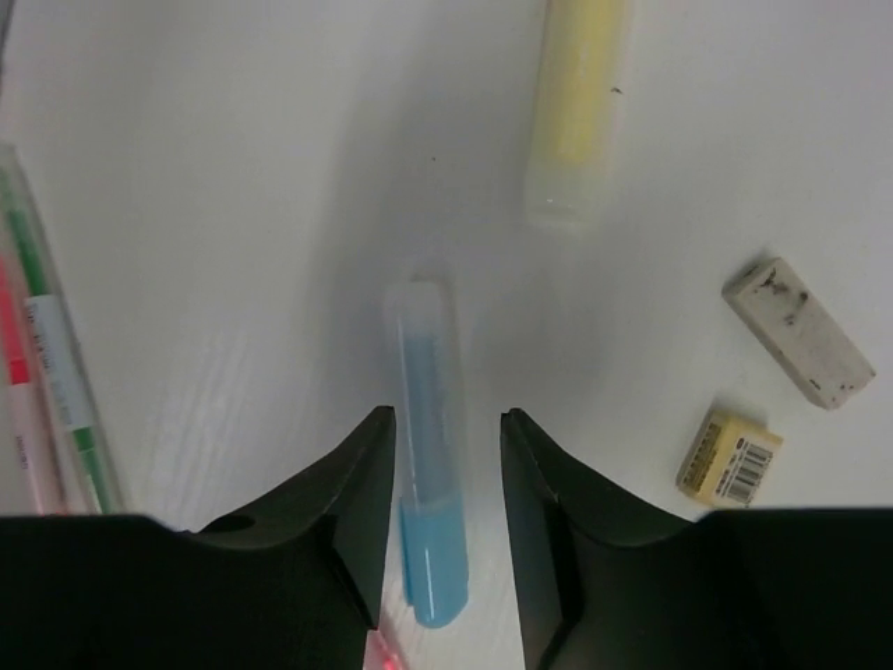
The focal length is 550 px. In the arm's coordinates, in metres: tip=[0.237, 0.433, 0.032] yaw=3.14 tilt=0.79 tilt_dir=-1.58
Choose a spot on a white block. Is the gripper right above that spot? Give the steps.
White block: at (770, 299)
Going straight down, the gripper lands at: (447, 393)
Offset right in the picture ≈ 0.110 m
Offset up in the picture ≈ 0.032 m
Picture right, in the arm's axes = (cos(yaw), sin(yaw)) = (cos(3.14), sin(3.14)) = (-1.000, 0.002)
Picture up, in the arm's axes = (-sin(yaw), cos(yaw)) = (-0.002, -1.000)
Move = offset right × picture right + offset up × picture up = 0.110 × (-1.000, 0.002) + 0.032 × (-0.002, -1.000) = (-0.110, -0.032) m
Goal = tip + move = (0.237, 0.433) + (-0.110, -0.032) = (0.127, 0.401) m
Length of the move = √((-0.110)² + (-0.032)²) = 0.115 m
Lined up (within 0.02 m)? 0.115 ≥ 0.02, so no
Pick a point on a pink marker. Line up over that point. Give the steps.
Pink marker: at (38, 461)
Going straight down, the gripper lands at: (447, 393)
Offset right in the picture ≈ -0.149 m
Offset up in the picture ≈ -0.023 m
Picture right, in the arm's axes = (cos(yaw), sin(yaw)) = (cos(3.14), sin(3.14)) = (-1.000, 0.002)
Picture up, in the arm's axes = (-sin(yaw), cos(yaw)) = (-0.002, -1.000)
Move = offset right × picture right + offset up × picture up = -0.149 × (-1.000, 0.002) + (-0.023) × (-0.002, -1.000) = (0.149, 0.023) m
Goal = tip + move = (0.237, 0.433) + (0.149, 0.023) = (0.386, 0.456) m
Length of the move = √(0.149² + 0.023²) = 0.151 m
Lined up already (within 0.02 m)? 0.151 ≥ 0.02, so no
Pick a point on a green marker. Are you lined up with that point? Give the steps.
Green marker: at (45, 306)
Going straight down, the gripper lands at: (447, 393)
Offset right in the picture ≈ -0.140 m
Offset up in the picture ≈ 0.033 m
Picture right, in the arm's axes = (cos(yaw), sin(yaw)) = (cos(3.14), sin(3.14)) = (-1.000, 0.002)
Picture up, in the arm's axes = (-sin(yaw), cos(yaw)) = (-0.002, -1.000)
Move = offset right × picture right + offset up × picture up = -0.140 × (-1.000, 0.002) + 0.033 × (-0.002, -1.000) = (0.140, -0.033) m
Goal = tip + move = (0.237, 0.433) + (0.140, -0.033) = (0.377, 0.400) m
Length of the move = √(0.140² + (-0.033)²) = 0.144 m
Lined up (within 0.02 m)? 0.144 ≥ 0.02, so no
